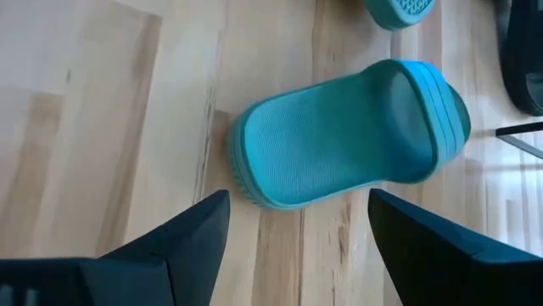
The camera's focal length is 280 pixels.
<question>Figure out the distance from the fingertips to the upright teal slide.
A. 17.4 centimetres B. 12.0 centimetres</question>
<answer>B</answer>
